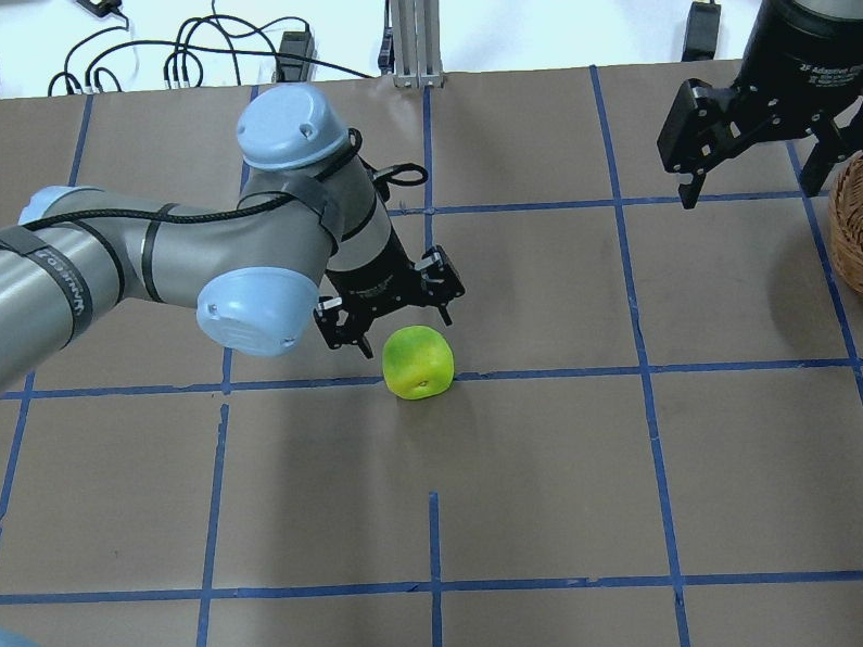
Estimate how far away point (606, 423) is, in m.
0.849
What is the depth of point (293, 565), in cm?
80.1
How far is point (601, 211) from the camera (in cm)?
96.3
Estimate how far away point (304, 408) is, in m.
0.874
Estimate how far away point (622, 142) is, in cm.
100.7
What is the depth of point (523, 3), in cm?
123.3
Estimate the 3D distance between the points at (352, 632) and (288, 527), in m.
0.134
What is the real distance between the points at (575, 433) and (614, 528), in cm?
11.2
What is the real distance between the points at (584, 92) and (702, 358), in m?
0.423
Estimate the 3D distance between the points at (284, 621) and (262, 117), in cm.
49.1
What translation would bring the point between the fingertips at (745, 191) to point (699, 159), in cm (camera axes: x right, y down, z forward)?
-5.3, -1.0, -4.9
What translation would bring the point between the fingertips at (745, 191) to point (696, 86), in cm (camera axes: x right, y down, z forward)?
-6.9, -4.6, -8.6
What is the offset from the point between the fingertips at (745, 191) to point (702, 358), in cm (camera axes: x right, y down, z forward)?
8.0, 11.5, 29.5
